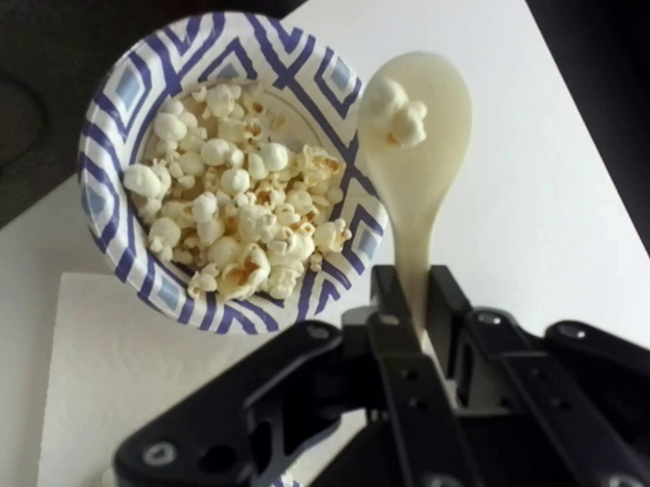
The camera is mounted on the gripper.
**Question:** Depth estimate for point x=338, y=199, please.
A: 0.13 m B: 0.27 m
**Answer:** B: 0.27 m

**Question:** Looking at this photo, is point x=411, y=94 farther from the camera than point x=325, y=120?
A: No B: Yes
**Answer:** A: No

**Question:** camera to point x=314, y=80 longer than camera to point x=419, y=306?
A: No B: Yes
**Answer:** B: Yes

